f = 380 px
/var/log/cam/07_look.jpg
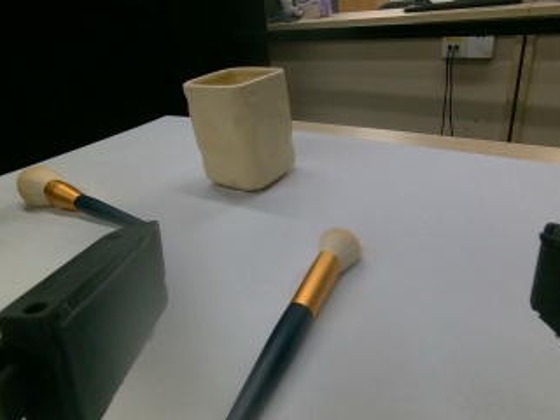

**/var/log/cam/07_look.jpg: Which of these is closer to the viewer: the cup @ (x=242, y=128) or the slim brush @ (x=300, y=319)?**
The slim brush.

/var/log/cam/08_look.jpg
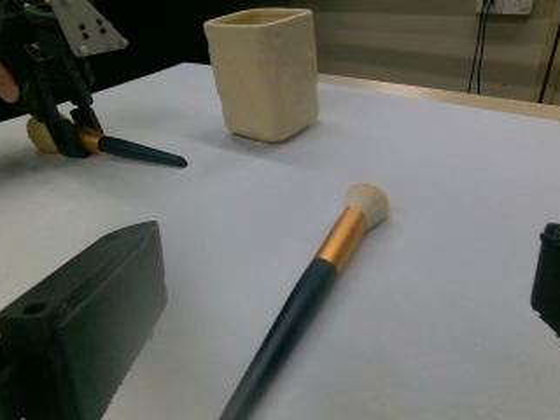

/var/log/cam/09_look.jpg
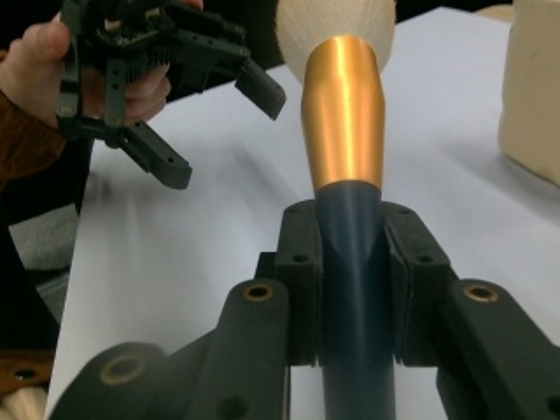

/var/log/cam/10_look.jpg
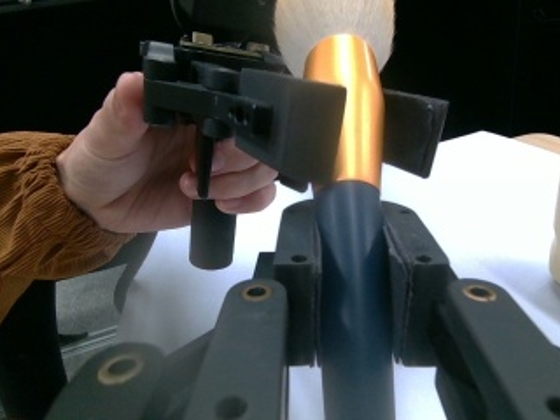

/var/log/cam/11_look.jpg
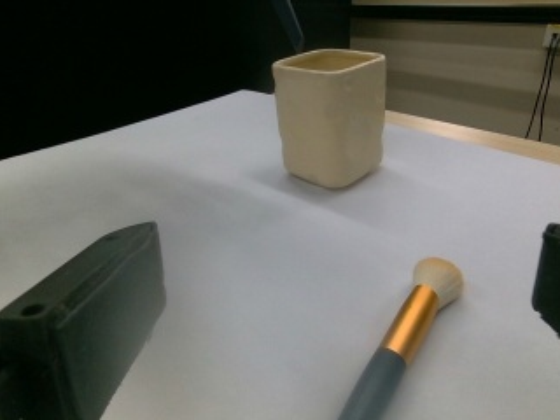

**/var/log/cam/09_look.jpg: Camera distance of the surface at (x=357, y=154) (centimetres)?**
8.3 cm.

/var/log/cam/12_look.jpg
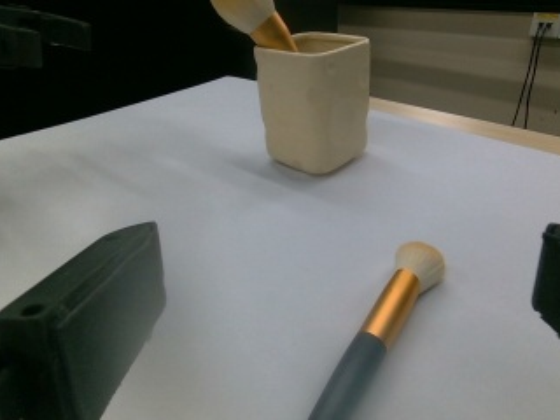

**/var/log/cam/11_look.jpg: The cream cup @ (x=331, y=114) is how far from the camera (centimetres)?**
30.6 cm.

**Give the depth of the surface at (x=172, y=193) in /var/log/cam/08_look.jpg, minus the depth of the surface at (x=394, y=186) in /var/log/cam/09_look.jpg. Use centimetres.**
5.3 cm.

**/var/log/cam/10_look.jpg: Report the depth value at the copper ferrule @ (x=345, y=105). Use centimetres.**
8.9 cm.

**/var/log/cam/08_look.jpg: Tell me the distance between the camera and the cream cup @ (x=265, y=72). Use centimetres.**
32.8 cm.

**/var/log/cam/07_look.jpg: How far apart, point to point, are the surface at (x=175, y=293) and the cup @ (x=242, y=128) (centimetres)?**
16.1 cm.

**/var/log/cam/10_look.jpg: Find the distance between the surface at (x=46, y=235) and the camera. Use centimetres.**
22.3 cm.

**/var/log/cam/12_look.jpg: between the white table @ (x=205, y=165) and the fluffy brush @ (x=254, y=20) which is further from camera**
The white table.

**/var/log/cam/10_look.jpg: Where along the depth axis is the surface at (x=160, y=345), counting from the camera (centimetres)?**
28.2 cm.

